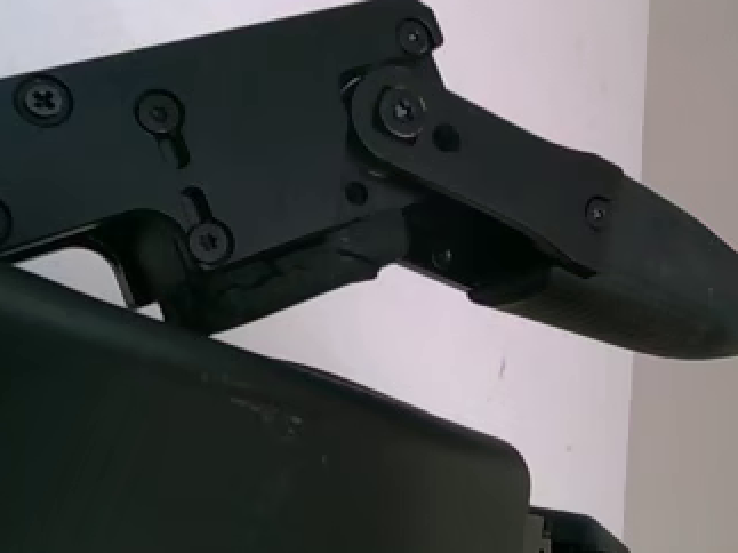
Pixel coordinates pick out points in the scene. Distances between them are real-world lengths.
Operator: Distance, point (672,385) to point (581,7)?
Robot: 22.7 cm
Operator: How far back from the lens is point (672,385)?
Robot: 51.8 cm
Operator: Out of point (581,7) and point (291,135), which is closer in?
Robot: Point (291,135)
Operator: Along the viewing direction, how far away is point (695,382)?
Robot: 51.4 cm
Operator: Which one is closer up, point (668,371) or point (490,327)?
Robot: Point (490,327)
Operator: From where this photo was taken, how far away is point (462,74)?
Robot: 37.5 cm
